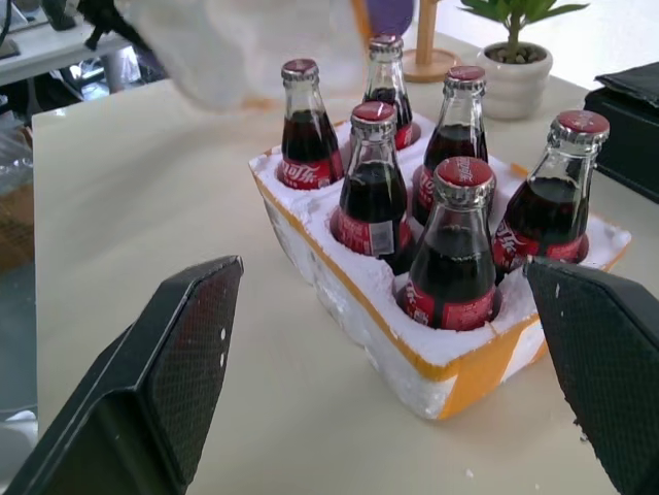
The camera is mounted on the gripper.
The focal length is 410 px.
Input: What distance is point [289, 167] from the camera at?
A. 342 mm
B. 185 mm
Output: A
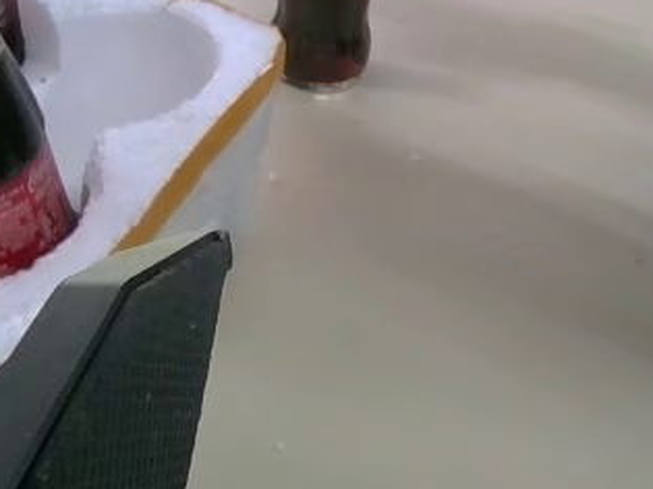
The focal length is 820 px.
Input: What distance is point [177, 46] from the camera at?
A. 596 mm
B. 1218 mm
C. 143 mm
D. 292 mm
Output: D
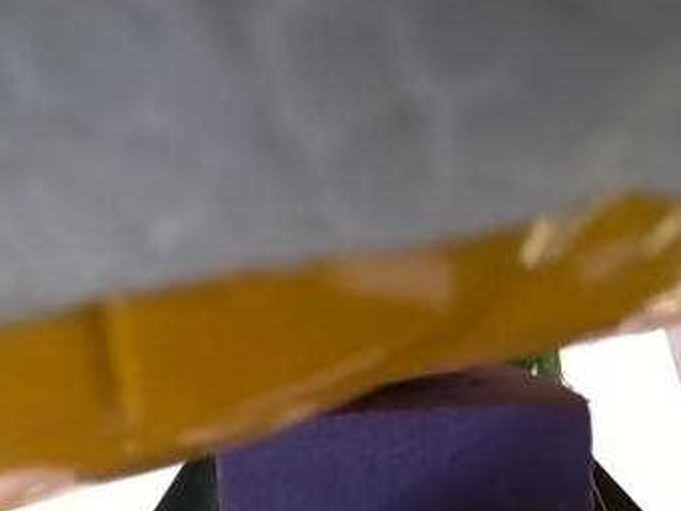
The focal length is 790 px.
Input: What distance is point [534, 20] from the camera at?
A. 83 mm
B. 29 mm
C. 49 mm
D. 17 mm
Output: C
